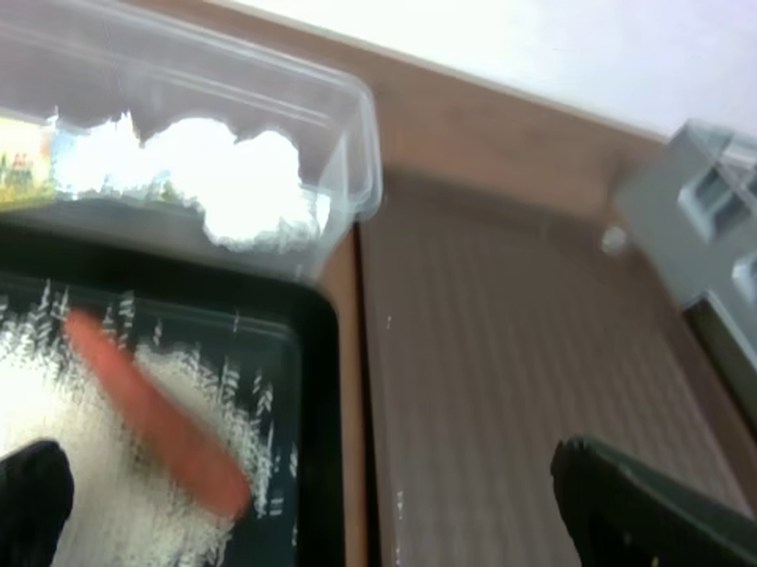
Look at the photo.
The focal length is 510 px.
### Please identify which of the black tray near (x=261, y=320) and the carrot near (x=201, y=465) is closest to the gripper fingertips.
The carrot

